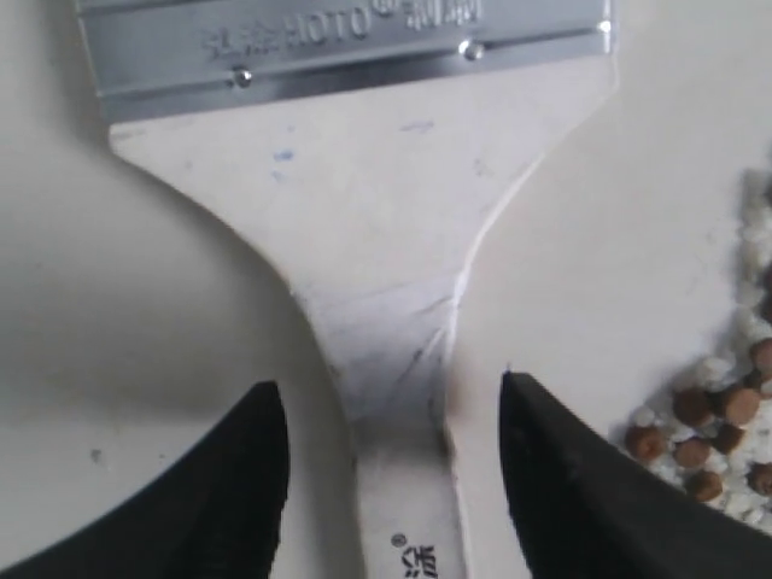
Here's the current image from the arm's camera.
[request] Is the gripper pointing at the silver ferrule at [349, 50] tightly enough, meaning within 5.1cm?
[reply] Nope
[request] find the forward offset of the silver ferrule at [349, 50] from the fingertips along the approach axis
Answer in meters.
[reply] Around 0.010m forward.
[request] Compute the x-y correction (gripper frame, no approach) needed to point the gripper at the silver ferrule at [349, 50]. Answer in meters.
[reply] The gripper should go 0.008m left and 0.070m up.
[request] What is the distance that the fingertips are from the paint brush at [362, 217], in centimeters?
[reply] The paint brush at [362, 217] is 4.1cm away.
